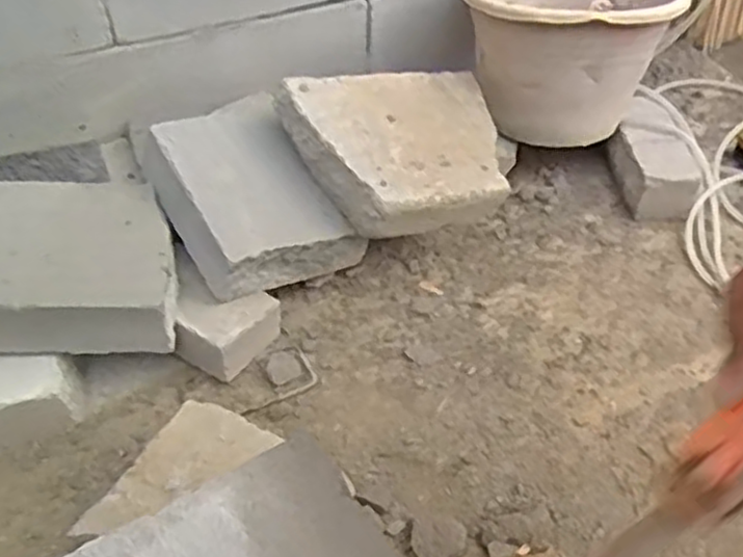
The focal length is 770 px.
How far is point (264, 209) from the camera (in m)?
0.878
